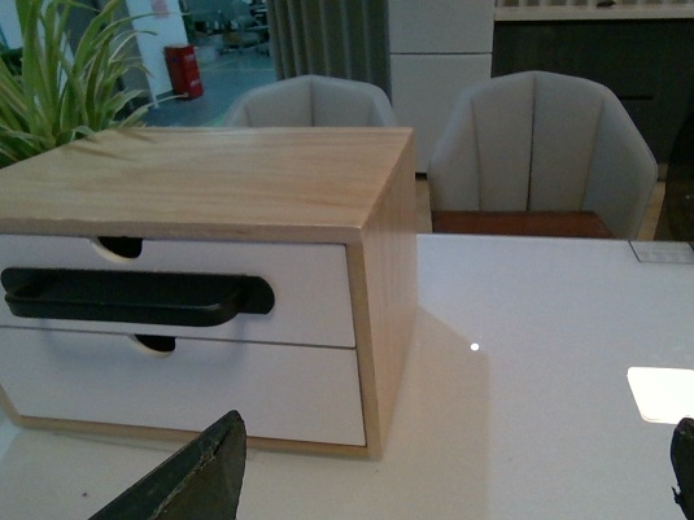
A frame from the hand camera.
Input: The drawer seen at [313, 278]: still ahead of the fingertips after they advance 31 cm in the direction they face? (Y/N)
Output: N
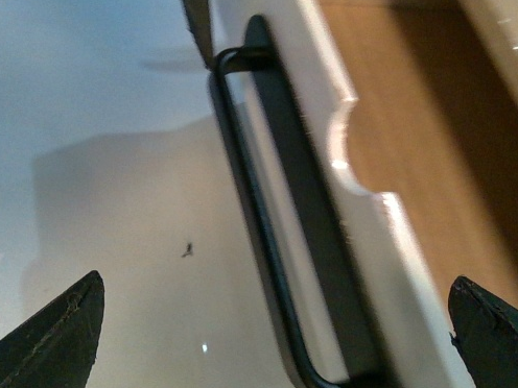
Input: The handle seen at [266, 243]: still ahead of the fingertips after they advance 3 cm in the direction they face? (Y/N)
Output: Y
